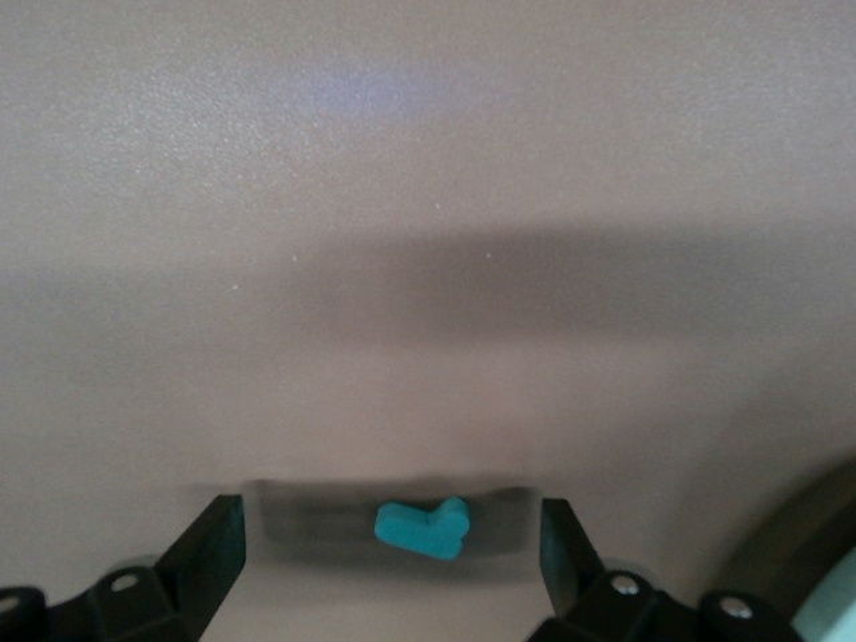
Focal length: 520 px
* **fingertip distance (the small teal letter at pixel column 423, row 526):** 2cm.
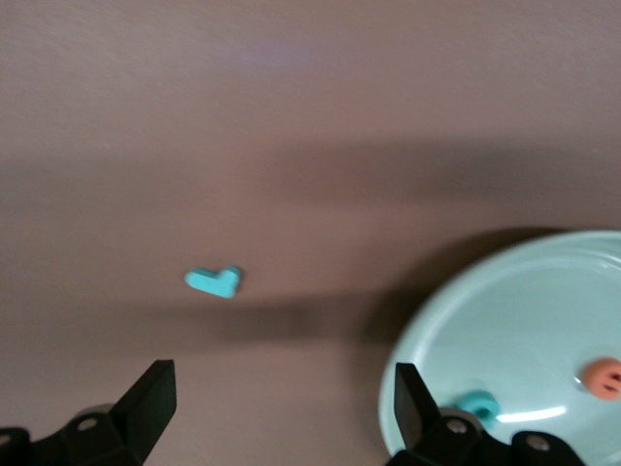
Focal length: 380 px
* **fingertip distance (the green plate at pixel column 504, row 319):** 13cm.
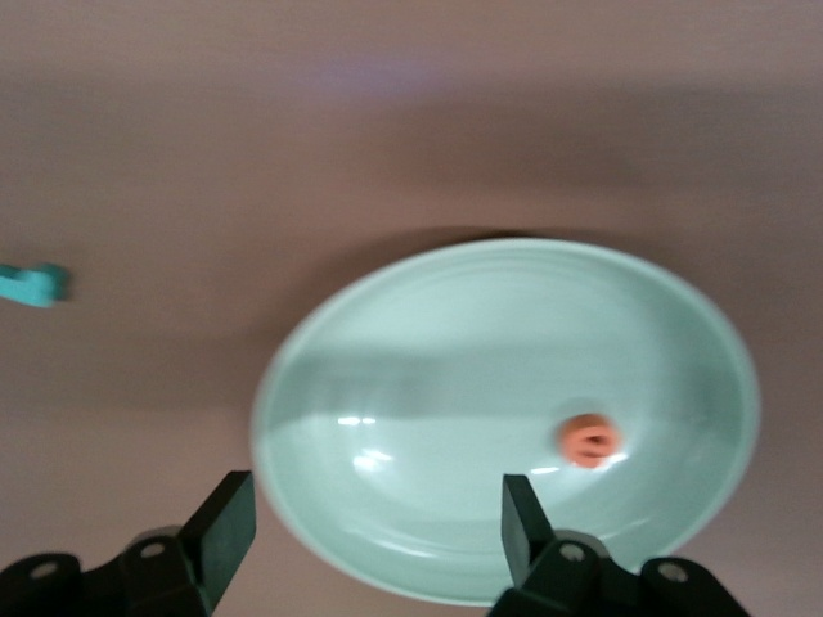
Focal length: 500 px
* **fingertip distance (the green plate at pixel column 425, row 387):** 6cm.
